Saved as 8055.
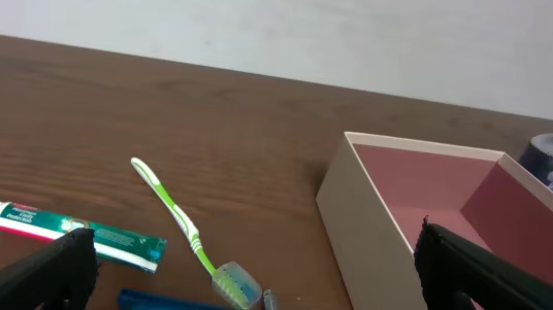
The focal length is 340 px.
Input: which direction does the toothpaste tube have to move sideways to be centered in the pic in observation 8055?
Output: right
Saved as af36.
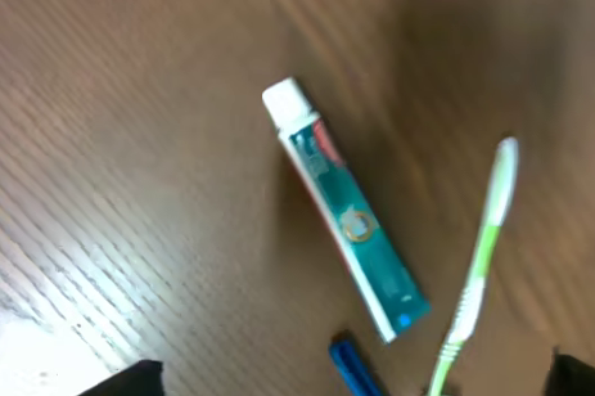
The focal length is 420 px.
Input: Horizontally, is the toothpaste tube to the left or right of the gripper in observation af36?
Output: right
